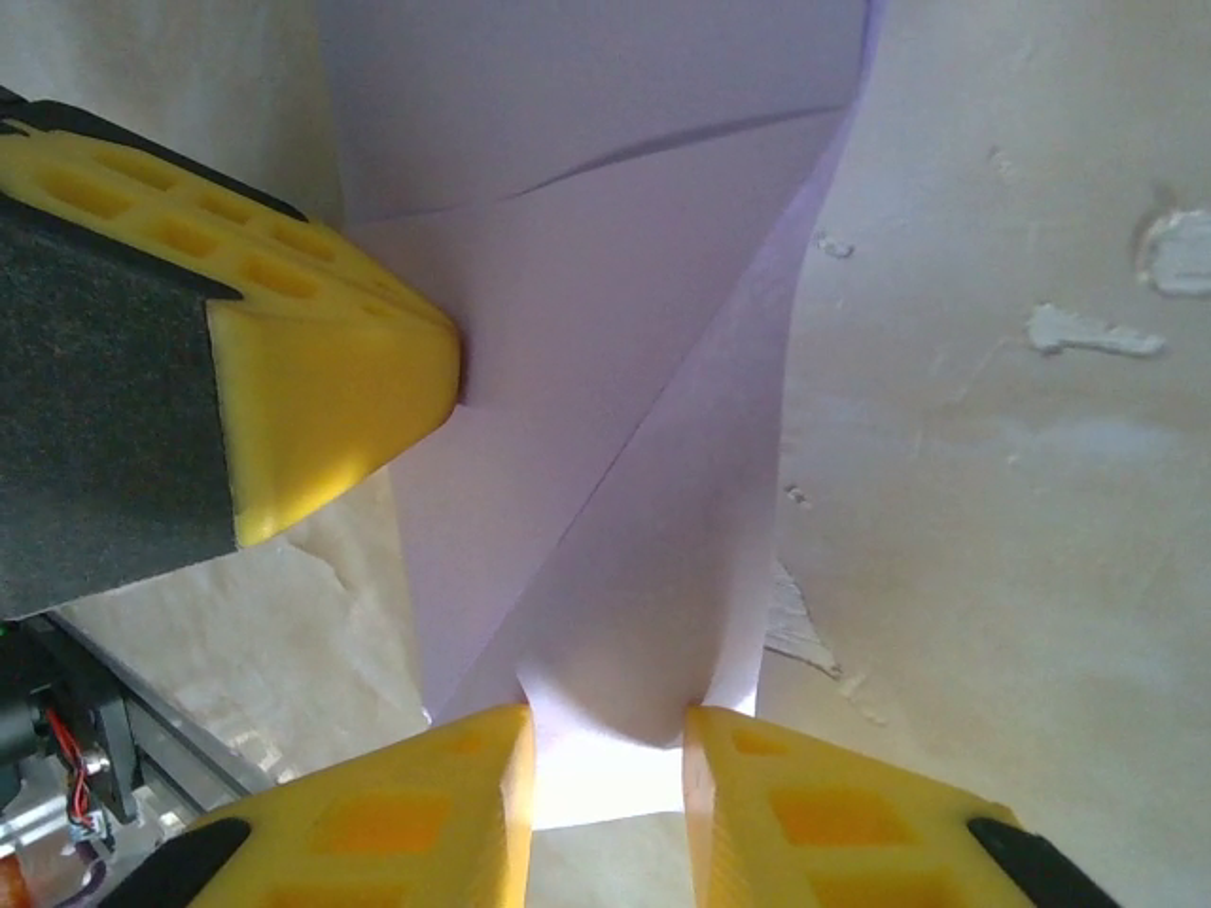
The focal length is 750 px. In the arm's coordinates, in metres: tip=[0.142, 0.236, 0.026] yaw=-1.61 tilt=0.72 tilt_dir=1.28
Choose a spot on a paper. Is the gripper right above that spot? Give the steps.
Paper: at (606, 379)
Spot straight below the gripper: (680, 689)
Error right in the image ≈ -0.015 m
Error up in the image ≈ 0.041 m
Image right, in the arm's axes = (cos(yaw), sin(yaw)) = (cos(-1.61), sin(-1.61)) = (-0.039, -0.999)
Image up, in the arm's axes = (-sin(yaw), cos(yaw)) = (0.999, -0.039)
Move = error right · image right + error up · image up = -0.015 · (-0.039, -0.999) + 0.041 · (0.999, -0.039) = (0.042, 0.013) m
Goal = tip + move = (0.142, 0.236) + (0.042, 0.013) = (0.184, 0.249) m
Distance to move = √(0.042² + 0.013²) = 0.044 m
Lined up (within 0.02 m)? 0.044 ≥ 0.02, so no
